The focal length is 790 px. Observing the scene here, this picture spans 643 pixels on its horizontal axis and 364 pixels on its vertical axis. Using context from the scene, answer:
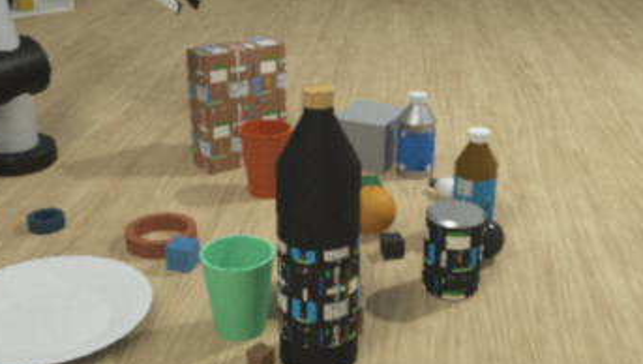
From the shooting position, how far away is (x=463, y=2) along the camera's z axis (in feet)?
9.25

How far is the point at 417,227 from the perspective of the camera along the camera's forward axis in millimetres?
1184

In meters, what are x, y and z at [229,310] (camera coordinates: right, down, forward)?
(-0.103, 0.144, 0.895)

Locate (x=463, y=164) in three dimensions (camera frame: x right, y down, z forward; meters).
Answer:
(0.200, -0.025, 1.105)

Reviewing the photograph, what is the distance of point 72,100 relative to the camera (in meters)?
1.75

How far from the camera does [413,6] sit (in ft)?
9.02

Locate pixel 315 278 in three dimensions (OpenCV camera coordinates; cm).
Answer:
(-0.6, 9.8, 80.5)

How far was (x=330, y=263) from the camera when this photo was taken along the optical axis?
0.80m

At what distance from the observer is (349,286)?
825 mm

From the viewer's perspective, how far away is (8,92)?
131.0 centimetres

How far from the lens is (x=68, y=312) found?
0.97 metres

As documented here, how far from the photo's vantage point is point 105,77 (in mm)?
1915
